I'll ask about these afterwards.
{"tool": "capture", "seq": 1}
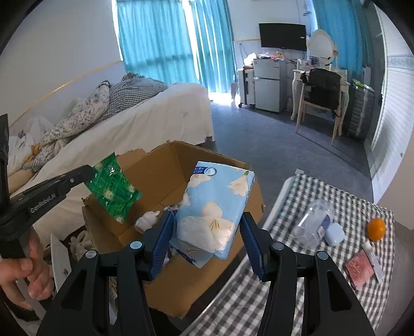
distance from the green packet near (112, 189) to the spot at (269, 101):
2376 millimetres.
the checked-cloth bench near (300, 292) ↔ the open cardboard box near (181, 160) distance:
413 millimetres.
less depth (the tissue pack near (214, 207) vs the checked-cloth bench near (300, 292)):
The tissue pack.
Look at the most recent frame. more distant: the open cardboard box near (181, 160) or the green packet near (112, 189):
The open cardboard box.
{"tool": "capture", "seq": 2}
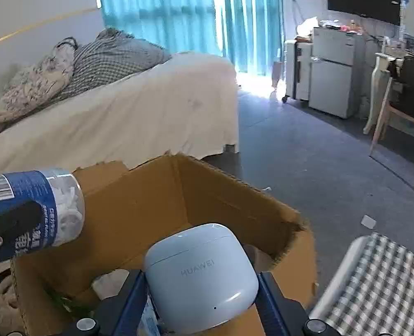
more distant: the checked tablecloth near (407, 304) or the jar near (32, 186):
The checked tablecloth.
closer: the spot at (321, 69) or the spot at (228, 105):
The spot at (228, 105).
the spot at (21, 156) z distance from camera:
753 millimetres.
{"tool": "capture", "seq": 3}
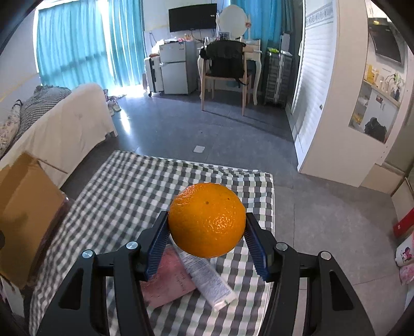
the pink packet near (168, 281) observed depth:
158 millimetres.
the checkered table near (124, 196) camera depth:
260 millimetres.
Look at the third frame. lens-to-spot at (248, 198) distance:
245 millimetres.
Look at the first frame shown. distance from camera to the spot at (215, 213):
108 millimetres.
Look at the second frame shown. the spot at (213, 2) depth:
2880 millimetres.
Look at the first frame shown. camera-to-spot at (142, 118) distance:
971 millimetres.
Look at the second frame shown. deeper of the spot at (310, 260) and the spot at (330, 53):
The spot at (330, 53).
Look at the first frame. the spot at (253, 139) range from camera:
1597 millimetres.
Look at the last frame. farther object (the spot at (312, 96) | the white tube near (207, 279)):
The spot at (312, 96).
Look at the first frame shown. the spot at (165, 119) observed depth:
1103 millimetres.
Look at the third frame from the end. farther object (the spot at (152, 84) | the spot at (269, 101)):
The spot at (269, 101).
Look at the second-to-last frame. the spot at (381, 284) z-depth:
274 millimetres.
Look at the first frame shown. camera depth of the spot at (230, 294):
208 millimetres.
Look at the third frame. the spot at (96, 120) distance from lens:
1087 millimetres.
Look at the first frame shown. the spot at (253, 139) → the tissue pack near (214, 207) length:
1609 millimetres.
